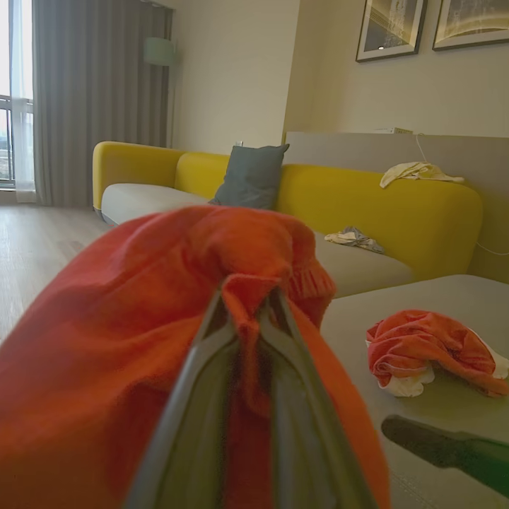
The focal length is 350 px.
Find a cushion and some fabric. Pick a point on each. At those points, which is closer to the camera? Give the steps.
Cushion: pixel (249, 188), depth ~ 185.4 cm
Fabric: pixel (99, 87), depth ~ 313.4 cm
Compare the depths: 185.4 < 313.4
Closer to the camera: cushion
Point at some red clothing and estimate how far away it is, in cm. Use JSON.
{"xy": [419, 336], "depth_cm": 46.7}
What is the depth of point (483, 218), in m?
1.42
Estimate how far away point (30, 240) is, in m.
2.10
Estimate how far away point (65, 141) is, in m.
3.12
